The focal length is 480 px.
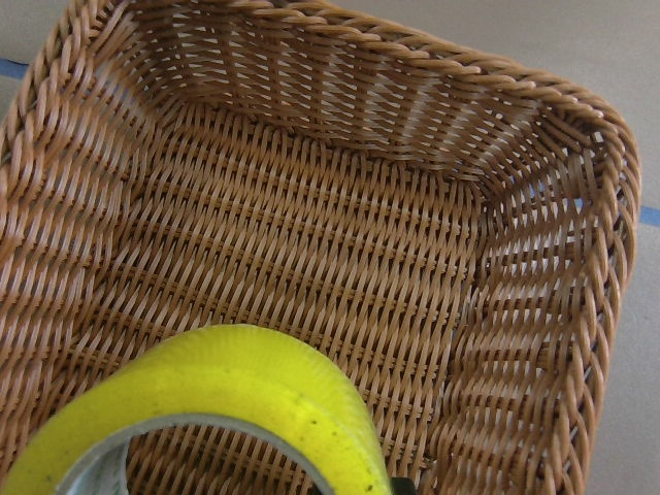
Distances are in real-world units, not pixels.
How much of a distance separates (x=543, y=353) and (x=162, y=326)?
16.6 centimetres

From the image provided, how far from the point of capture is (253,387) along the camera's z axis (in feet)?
0.38

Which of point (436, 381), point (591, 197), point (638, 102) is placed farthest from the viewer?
point (638, 102)

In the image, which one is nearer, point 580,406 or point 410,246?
point 580,406

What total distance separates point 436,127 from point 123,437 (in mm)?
178

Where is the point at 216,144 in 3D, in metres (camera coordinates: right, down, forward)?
(-0.058, -0.053, 0.243)

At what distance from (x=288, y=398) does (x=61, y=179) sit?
14.6cm

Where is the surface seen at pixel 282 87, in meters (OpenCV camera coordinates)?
(-0.023, -0.077, 0.226)

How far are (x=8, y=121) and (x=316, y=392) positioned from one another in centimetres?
15.7

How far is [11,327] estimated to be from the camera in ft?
0.62

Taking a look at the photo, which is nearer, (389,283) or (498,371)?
(498,371)

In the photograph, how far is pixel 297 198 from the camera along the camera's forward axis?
24.1cm

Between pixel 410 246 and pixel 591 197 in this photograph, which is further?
pixel 410 246

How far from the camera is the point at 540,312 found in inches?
7.83

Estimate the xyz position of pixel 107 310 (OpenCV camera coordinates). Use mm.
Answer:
(-103, 28, 222)

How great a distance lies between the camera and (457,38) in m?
0.28

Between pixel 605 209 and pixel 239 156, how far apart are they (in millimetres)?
167

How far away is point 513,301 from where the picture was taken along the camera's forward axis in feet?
0.69

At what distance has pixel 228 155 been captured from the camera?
245 millimetres

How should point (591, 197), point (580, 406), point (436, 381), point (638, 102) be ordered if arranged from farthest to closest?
point (638, 102), point (436, 381), point (591, 197), point (580, 406)

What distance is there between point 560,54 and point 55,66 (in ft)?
0.87

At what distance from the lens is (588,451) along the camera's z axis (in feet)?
0.56

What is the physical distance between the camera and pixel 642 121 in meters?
0.28
